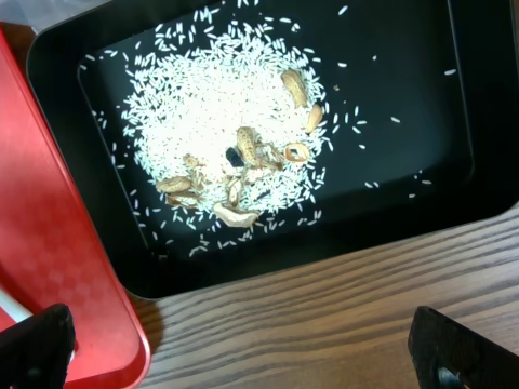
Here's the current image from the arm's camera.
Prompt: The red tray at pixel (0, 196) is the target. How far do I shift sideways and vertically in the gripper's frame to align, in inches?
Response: 7.7 in to the left and 1.8 in down

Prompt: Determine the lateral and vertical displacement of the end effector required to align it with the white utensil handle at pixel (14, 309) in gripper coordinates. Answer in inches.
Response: 7.7 in to the left and 5.6 in down

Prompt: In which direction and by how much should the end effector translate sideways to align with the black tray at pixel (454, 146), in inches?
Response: 5.7 in to the right

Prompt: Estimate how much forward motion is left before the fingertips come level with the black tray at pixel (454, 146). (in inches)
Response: about 6.2 in

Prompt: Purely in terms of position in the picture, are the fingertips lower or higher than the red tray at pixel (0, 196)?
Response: lower

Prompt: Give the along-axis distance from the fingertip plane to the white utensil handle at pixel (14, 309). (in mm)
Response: about 156 mm

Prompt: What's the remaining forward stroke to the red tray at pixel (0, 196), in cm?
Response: about 18.1 cm

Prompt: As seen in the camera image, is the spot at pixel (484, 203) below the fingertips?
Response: no

